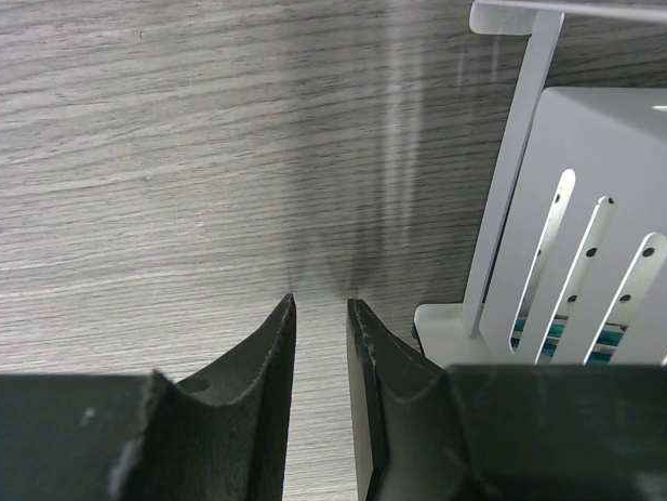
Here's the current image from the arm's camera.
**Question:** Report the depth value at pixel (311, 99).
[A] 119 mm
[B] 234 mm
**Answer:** [A] 119 mm

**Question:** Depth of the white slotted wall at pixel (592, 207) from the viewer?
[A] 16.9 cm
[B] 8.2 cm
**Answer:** [B] 8.2 cm

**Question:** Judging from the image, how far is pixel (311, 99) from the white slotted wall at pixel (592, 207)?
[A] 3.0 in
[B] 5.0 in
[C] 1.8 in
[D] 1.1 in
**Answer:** [A] 3.0 in

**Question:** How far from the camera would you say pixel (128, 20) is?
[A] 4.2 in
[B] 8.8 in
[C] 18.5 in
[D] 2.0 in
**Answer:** [A] 4.2 in

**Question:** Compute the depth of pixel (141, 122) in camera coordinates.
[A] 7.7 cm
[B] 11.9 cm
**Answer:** [B] 11.9 cm

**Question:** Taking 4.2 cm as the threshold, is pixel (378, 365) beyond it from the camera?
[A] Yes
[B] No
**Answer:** [A] Yes

